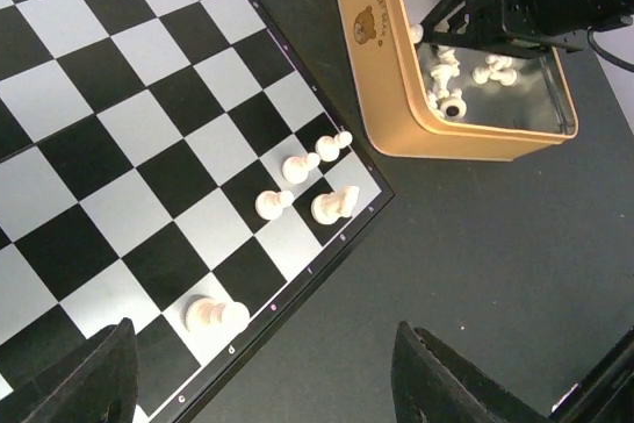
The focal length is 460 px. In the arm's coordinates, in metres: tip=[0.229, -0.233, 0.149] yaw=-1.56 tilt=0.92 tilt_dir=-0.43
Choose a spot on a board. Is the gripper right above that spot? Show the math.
Board: at (101, 98)
Where the gripper would land: (129, 354)
Offset right in the image: about -0.029 m
Offset up in the image: about 0.118 m
Image right, in the arm's axes = (cos(yaw), sin(yaw)) = (cos(-1.56), sin(-1.56)) = (0.011, -1.000)
Image up, in the arm's axes = (-sin(yaw), cos(yaw)) = (1.000, 0.011)
Move = offset right * image right + offset up * image up = -0.029 * (0.011, -1.000) + 0.118 * (1.000, 0.011) = (0.118, 0.030) m
Goal = tip + move = (0.229, -0.233) + (0.118, 0.030) = (0.347, -0.203) m
Length of the move = sqrt(0.118^2 + 0.030^2) = 0.122 m
Lined up (within 0.02 m)? 0.122 >= 0.02, so no
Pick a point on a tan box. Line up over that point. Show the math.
Tan box: at (519, 120)
Where the gripper would land: (129, 354)
Offset right in the image: about 0.320 m
Offset up in the image: about 0.203 m
Image right, in the arm's axes = (cos(yaw), sin(yaw)) = (cos(-1.56), sin(-1.56)) = (0.011, -1.000)
Image up, in the arm's axes = (-sin(yaw), cos(yaw)) = (1.000, 0.011)
Move = offset right * image right + offset up * image up = 0.320 * (0.011, -1.000) + 0.203 * (1.000, 0.011) = (0.207, -0.318) m
Goal = tip + move = (0.229, -0.233) + (0.207, -0.318) = (0.436, -0.551) m
Length of the move = sqrt(0.207^2 + (-0.318)^2) = 0.379 m
Already lined up (within 0.02 m)? 0.379 >= 0.02, so no
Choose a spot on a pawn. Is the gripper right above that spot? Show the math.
Pawn: at (330, 207)
Where the gripper would land: (129, 354)
Offset right in the image: about 0.098 m
Offset up in the image: about 0.079 m
Image right, in the arm's axes = (cos(yaw), sin(yaw)) = (cos(-1.56), sin(-1.56)) = (0.011, -1.000)
Image up, in the arm's axes = (-sin(yaw), cos(yaw)) = (1.000, 0.011)
Move = offset right * image right + offset up * image up = 0.098 * (0.011, -1.000) + 0.079 * (1.000, 0.011) = (0.080, -0.097) m
Goal = tip + move = (0.229, -0.233) + (0.080, -0.097) = (0.309, -0.330) m
Length of the move = sqrt(0.080^2 + (-0.097)^2) = 0.126 m
Lined up (within 0.02 m)? 0.126 >= 0.02, so no
